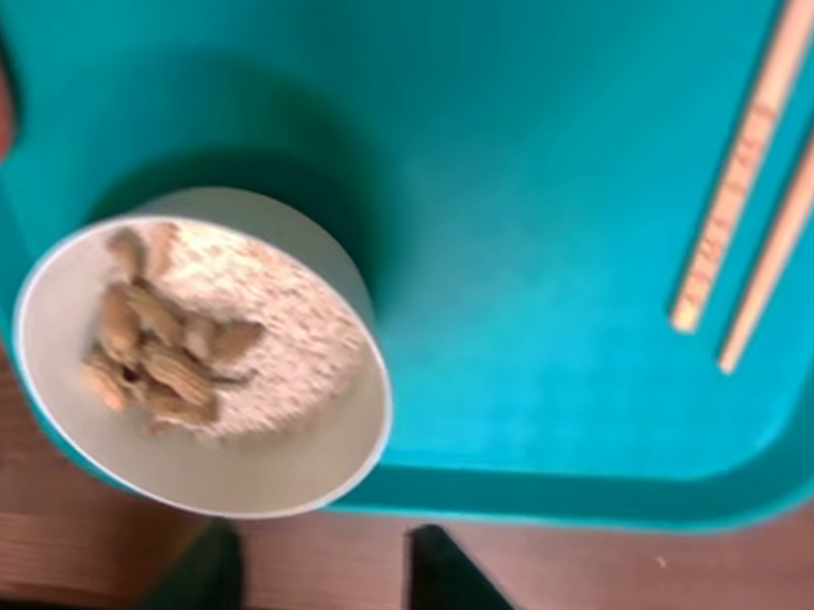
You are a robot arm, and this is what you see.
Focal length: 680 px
Along the gripper's forward direction, how far do the fingertips have left to the teal tray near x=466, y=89 (mm)? Digits only.
129
For the teal tray, give the up-or-down offset from the gripper's boresight in the wrist image. In mm, please. Digits only. Use signs: + is down.
-44
How much lateral travel brings the tool tip in line with the teal tray (mm)? Digits only. Positive means left.
-40
